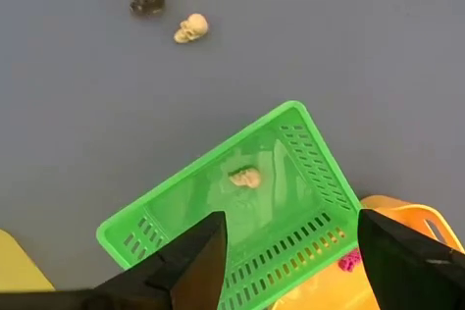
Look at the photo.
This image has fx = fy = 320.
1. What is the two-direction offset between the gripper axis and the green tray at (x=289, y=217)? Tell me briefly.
You'd move 1.3 cm to the right and 7.3 cm down.
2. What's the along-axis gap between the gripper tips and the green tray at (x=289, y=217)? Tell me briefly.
14.5 cm more.
